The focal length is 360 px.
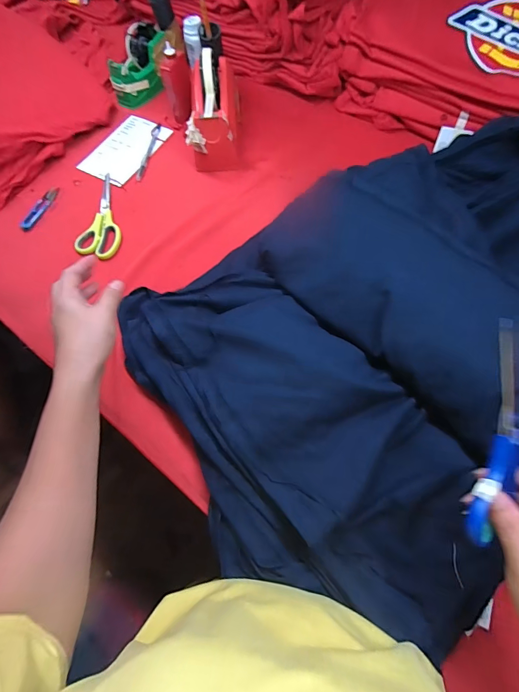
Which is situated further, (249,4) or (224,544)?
(249,4)

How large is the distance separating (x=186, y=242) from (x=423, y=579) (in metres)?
0.542

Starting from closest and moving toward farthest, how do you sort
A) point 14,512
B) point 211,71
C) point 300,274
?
point 14,512
point 300,274
point 211,71

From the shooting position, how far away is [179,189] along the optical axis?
2.058 feet

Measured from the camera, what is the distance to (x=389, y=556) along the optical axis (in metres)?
0.369

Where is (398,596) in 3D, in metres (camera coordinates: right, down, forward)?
(0.136, 0.245, 0.352)

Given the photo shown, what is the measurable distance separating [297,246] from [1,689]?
17.45 inches

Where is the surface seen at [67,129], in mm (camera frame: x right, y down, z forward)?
(-367, -414, 686)

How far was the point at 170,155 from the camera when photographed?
667mm

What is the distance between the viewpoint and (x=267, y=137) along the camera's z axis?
65.8 centimetres

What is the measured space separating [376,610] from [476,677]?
0.421ft

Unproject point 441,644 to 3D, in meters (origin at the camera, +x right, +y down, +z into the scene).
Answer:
(0.170, 0.278, 0.335)

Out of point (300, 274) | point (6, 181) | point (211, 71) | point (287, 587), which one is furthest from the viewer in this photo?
point (6, 181)

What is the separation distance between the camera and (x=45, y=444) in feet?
1.039

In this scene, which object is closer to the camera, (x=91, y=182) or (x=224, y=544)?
(x=224, y=544)

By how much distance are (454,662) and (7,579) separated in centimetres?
42.5

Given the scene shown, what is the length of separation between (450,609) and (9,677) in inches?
14.19

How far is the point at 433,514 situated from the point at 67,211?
0.718m

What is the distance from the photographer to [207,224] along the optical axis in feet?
1.962

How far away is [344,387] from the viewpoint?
15.14 inches

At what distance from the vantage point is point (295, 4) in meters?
0.609

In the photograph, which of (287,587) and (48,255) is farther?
(48,255)

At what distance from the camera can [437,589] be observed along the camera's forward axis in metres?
0.353
